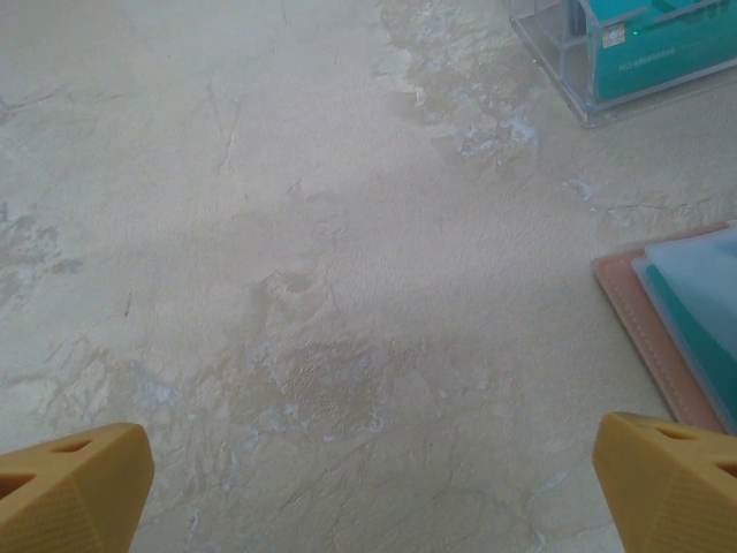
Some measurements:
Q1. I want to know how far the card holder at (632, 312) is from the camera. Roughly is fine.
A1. ~184 millimeters

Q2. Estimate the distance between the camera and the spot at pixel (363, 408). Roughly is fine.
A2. ~189 millimeters

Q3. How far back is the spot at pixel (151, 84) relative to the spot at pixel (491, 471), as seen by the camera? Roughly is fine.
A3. ~141 millimeters

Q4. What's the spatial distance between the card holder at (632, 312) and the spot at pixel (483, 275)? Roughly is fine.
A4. ~62 millimeters

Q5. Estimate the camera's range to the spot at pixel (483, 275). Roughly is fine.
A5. ~204 millimeters

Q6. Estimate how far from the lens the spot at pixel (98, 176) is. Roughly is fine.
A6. ~281 millimeters

